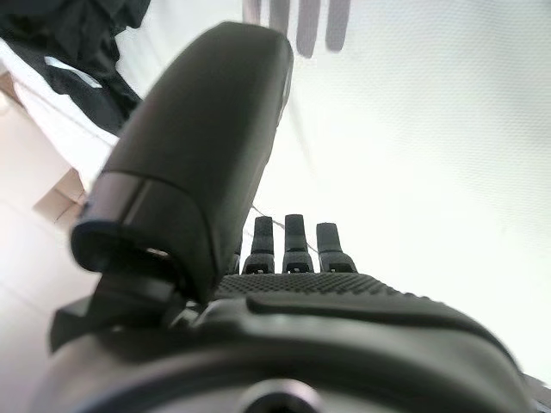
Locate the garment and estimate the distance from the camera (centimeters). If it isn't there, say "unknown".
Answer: 69,34, 33.9 centimetres
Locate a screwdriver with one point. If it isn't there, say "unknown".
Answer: unknown
